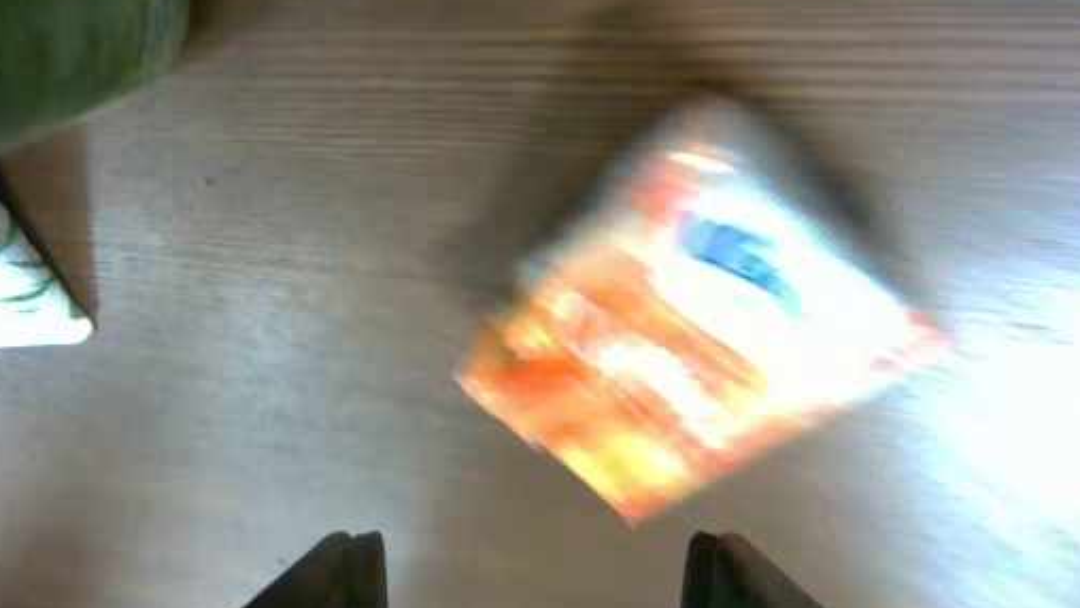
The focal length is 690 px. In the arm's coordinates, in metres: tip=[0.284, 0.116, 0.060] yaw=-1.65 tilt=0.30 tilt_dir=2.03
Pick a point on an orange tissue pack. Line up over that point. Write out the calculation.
Orange tissue pack: pixel (702, 328)
Going straight down, the gripper lands at: (582, 387)
Offset right in the image ≈ 0.020 m
Offset up in the image ≈ 0.017 m
Image right, in the arm's axes = (cos(yaw), sin(yaw)) = (cos(-1.65), sin(-1.65)) = (-0.079, -0.997)
Image up, in the arm's axes = (-sin(yaw), cos(yaw)) = (0.997, -0.079)
Move = offset right * image right + offset up * image up = 0.020 * (-0.079, -0.997) + 0.017 * (0.997, -0.079) = (0.015, -0.021) m
Goal = tip + move = (0.284, 0.116) + (0.015, -0.021) = (0.299, 0.095) m
Distance to move = sqrt(0.015^2 + (-0.021)^2) = 0.026 m
Lined up to begin with (within 0.02 m)? 0.026 >= 0.02, so no
